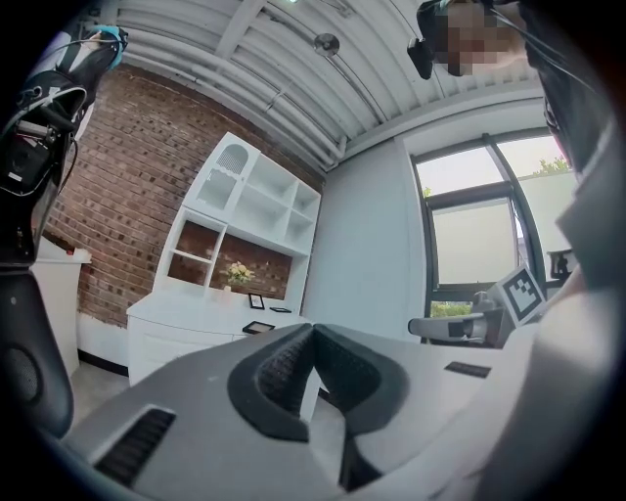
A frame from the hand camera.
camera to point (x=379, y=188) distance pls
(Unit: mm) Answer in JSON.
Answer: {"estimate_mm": 1313}
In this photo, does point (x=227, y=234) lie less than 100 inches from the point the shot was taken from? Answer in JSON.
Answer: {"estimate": true}
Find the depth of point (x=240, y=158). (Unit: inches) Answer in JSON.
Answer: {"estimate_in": 34.3}
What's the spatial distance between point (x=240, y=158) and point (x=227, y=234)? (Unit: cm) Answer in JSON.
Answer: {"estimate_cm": 58.1}
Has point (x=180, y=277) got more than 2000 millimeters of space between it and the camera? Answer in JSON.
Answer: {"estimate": false}
